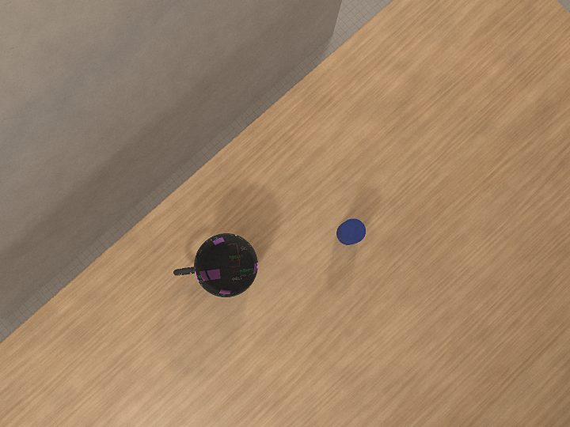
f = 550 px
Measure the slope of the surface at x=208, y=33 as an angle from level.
90 deg.
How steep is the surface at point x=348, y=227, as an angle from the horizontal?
0 deg.
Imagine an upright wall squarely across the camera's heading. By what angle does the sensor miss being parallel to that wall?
84 deg.
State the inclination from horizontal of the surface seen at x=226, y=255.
0 deg.
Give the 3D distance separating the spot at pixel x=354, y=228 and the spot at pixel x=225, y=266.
22.4 centimeters.
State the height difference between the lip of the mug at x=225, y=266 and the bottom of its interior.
8.3 centimeters.
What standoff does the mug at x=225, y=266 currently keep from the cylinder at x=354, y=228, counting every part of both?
14.0 centimeters.
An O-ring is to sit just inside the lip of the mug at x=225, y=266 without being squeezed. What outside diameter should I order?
9.5 centimeters.
